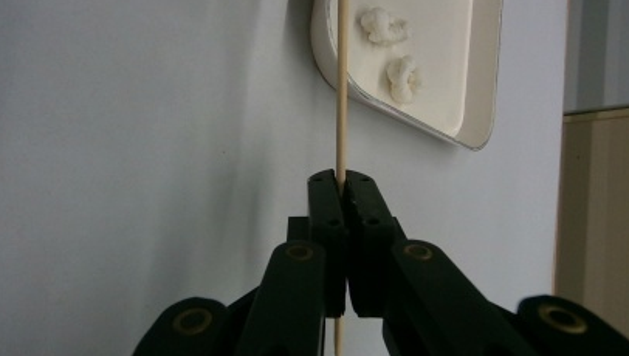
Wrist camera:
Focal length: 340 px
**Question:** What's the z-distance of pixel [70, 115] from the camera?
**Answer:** 87 mm.

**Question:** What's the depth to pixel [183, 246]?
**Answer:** 106 mm.

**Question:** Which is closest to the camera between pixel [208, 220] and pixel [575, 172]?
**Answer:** Pixel [208, 220].

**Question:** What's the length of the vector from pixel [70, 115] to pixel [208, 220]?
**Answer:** 49 mm.

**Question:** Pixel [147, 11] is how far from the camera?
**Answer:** 100 mm.

